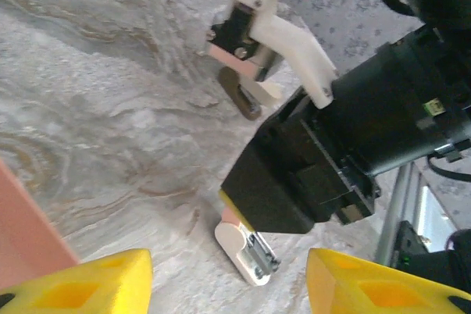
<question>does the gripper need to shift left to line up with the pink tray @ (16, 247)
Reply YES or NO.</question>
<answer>YES</answer>
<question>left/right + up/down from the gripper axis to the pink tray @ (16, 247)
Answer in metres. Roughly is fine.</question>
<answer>left by 0.11 metres / down by 0.04 metres</answer>
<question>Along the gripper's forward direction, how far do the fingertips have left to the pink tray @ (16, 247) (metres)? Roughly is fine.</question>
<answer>0.05 metres</answer>
